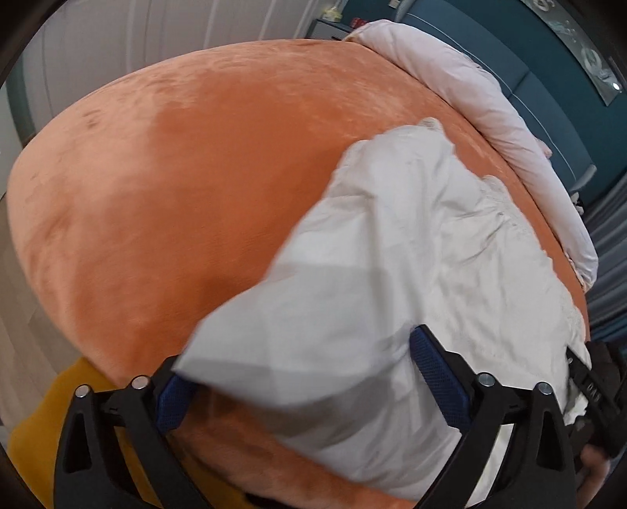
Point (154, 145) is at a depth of 14 centimeters.
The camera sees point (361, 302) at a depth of 11 centimeters.
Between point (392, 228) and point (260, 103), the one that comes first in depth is point (392, 228).
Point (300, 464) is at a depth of 9 centimeters.
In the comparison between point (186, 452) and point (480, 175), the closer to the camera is point (186, 452).
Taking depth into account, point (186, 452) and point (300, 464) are 6 centimeters apart.
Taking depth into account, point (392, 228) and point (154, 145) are 18 centimeters apart.
